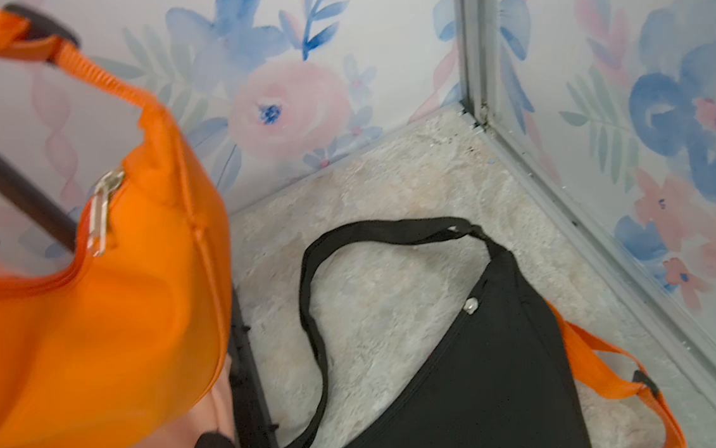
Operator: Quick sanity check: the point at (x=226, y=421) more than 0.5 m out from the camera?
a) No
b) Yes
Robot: a
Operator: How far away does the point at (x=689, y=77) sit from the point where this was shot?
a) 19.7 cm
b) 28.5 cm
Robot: b
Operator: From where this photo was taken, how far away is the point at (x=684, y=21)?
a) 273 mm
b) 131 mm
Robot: a
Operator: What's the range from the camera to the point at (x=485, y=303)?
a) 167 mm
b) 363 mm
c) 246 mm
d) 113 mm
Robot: b
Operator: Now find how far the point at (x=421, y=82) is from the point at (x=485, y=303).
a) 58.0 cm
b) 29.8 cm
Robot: b
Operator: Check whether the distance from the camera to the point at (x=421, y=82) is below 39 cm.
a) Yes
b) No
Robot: b
